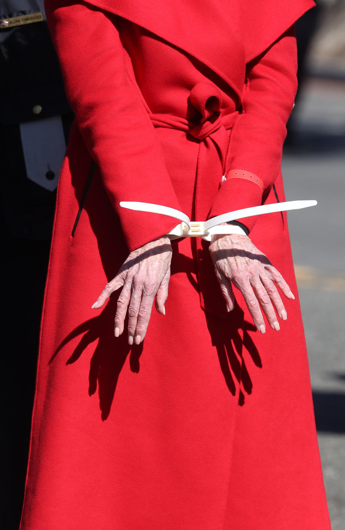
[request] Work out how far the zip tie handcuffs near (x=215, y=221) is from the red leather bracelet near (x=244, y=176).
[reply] Straight line: 0.3 feet.
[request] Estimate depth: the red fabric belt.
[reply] Depth: 4.6 feet.
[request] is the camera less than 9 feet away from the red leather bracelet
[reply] yes
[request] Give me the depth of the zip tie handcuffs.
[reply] That's 4.4 feet.
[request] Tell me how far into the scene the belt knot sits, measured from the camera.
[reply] 4.6 feet from the camera.
